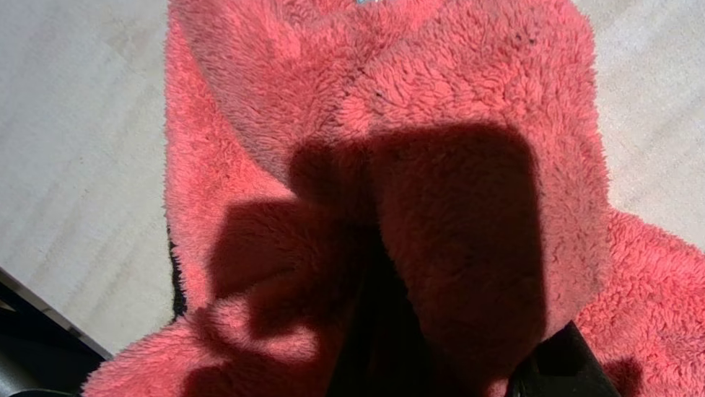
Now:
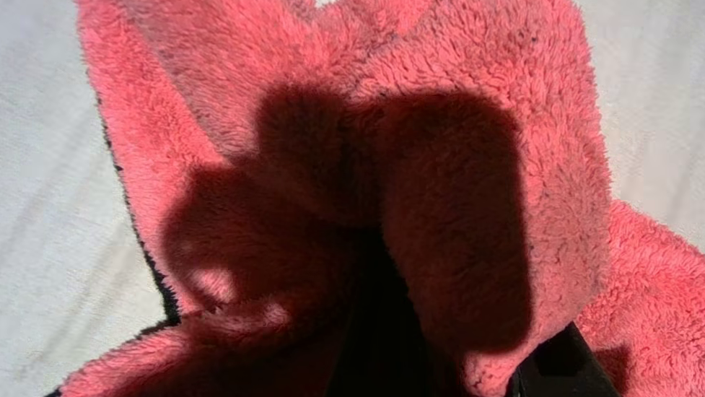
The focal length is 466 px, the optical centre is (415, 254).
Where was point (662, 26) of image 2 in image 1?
out of view
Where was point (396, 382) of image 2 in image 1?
on the gripper
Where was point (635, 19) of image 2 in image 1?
out of view
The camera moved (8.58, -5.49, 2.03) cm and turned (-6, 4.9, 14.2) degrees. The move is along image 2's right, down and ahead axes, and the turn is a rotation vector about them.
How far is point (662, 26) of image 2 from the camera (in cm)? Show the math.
Same point in image 1: out of view, so can't triangulate
Estimated depth ~ 14.6 cm
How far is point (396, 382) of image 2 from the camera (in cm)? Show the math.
Same point in image 1: it moves with the camera, so can't triangulate
Estimated depth ~ 7.9 cm
